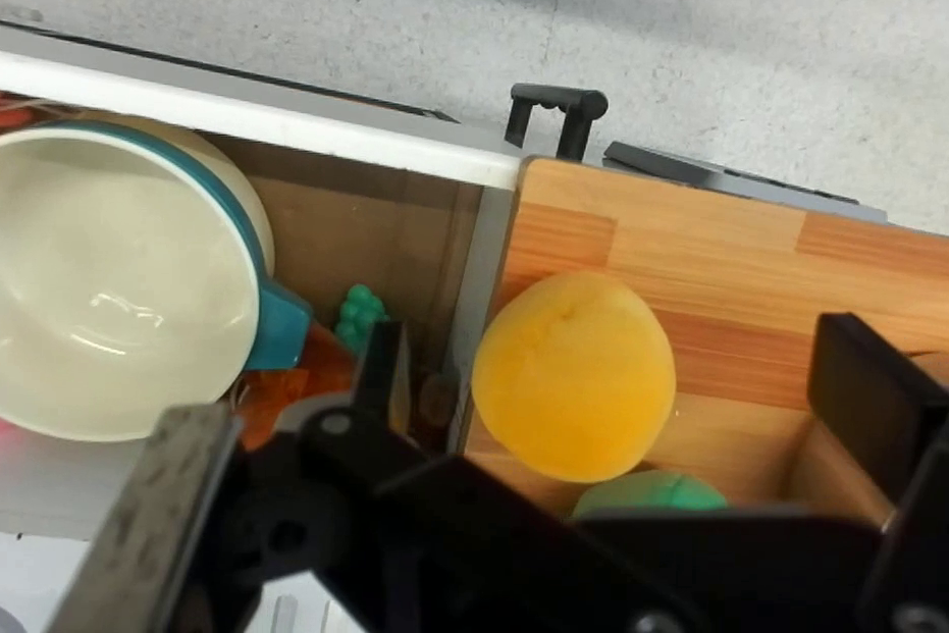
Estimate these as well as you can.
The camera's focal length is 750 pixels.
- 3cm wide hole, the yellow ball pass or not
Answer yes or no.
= no
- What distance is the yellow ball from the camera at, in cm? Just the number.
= 21.6
